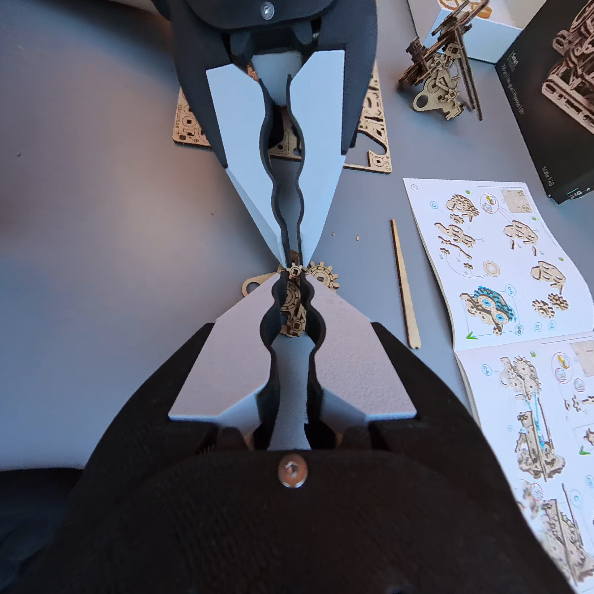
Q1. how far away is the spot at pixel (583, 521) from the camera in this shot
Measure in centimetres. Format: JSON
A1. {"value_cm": 16}

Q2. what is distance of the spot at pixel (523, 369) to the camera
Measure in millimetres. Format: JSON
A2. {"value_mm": 186}

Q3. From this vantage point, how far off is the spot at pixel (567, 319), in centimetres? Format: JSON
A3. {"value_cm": 20}

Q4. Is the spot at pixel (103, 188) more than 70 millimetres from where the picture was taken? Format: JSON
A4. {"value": true}

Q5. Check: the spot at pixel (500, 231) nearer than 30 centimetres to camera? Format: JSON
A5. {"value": true}

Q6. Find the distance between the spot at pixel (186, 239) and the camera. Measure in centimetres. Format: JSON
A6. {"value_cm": 17}

